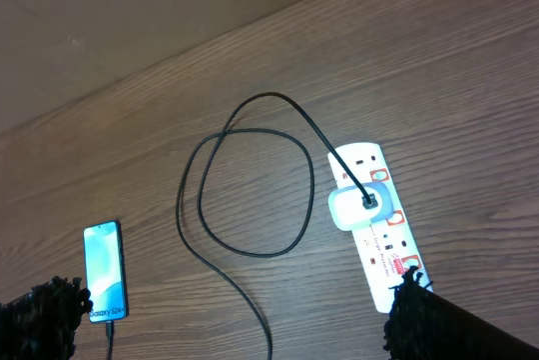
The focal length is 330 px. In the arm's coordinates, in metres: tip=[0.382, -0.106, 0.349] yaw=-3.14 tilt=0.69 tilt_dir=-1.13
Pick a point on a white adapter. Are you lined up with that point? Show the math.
White adapter: at (377, 225)
Where the gripper would land if it went straight down: (327, 252)
Gap right in the picture ≈ 0.062 m
Gap up in the picture ≈ 0.034 m
Picture right, in the arm's axes = (cos(yaw), sin(yaw)) = (cos(-3.14), sin(-3.14)) = (-1.000, -0.002)
Picture up, in the arm's axes = (-sin(yaw), cos(yaw)) = (0.002, -1.000)
Move = gap right · picture right + gap up · picture up = 0.062 · (-1.000, -0.002) + 0.034 · (0.002, -1.000) = (-0.062, -0.034) m
Goal = tip + move = (0.382, -0.106) + (-0.062, -0.034) = (0.320, -0.140) m
Distance to move = √((-0.062)² + (-0.034)²) = 0.071 m
Lined up (within 0.02 m)? 0.071 ≥ 0.02, so no
